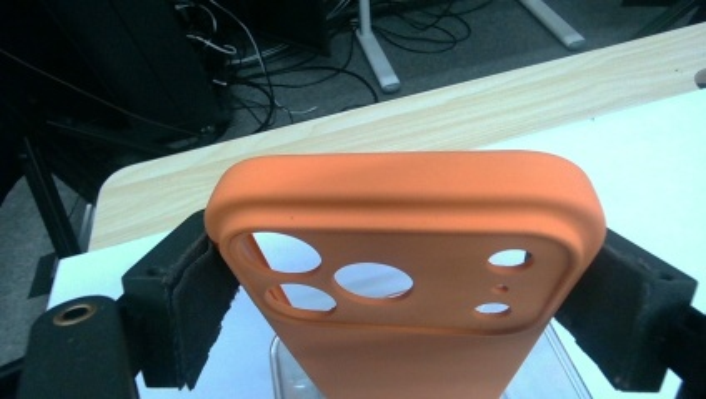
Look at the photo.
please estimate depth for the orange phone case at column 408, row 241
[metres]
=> 0.063 metres
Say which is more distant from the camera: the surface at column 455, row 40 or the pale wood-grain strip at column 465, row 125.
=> The surface at column 455, row 40
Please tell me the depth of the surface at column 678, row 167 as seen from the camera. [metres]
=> 0.246 metres
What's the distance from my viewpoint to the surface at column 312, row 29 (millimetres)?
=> 1256 millimetres
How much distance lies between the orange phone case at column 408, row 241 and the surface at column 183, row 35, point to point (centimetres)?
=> 115.4 centimetres
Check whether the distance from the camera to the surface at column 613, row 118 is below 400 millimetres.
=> Yep
